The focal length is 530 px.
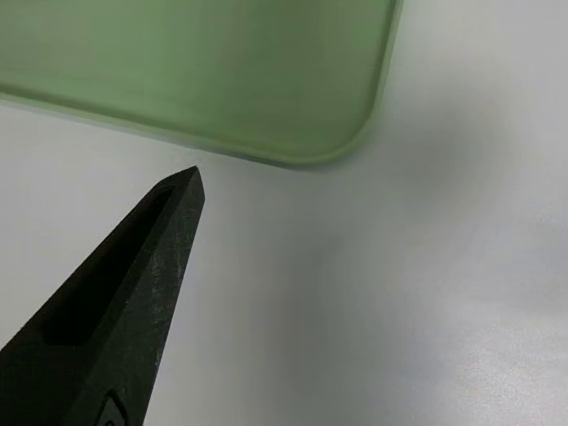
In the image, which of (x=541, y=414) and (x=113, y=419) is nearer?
(x=113, y=419)

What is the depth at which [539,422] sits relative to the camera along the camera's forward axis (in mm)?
222

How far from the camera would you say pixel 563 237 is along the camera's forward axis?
8.57 inches

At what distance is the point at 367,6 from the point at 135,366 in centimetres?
19.9

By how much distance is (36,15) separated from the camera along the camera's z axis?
27.5cm

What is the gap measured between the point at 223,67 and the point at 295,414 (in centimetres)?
16.6

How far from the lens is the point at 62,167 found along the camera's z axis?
0.275 m

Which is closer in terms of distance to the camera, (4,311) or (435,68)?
(435,68)

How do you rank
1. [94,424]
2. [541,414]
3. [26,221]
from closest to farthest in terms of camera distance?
[94,424] → [541,414] → [26,221]

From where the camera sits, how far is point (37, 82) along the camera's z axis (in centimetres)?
27.6

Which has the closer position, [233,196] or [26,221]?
[233,196]

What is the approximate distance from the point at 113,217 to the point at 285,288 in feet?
0.299

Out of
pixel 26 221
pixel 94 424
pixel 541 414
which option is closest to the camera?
pixel 94 424

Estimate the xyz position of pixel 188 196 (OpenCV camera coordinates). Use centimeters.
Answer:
(-1.9, -0.3, 11.3)

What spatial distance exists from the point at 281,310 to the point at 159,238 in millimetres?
160

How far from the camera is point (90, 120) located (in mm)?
271

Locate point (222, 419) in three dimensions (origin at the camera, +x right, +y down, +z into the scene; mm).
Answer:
(-28, 98, 259)

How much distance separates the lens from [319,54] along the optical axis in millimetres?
241

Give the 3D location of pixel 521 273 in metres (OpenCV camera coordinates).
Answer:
(0.105, 0.027, 0.223)

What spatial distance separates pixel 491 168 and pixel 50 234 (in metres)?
0.214

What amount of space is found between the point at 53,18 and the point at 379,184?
0.178 meters

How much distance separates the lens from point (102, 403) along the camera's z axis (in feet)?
0.247

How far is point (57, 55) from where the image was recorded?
273mm
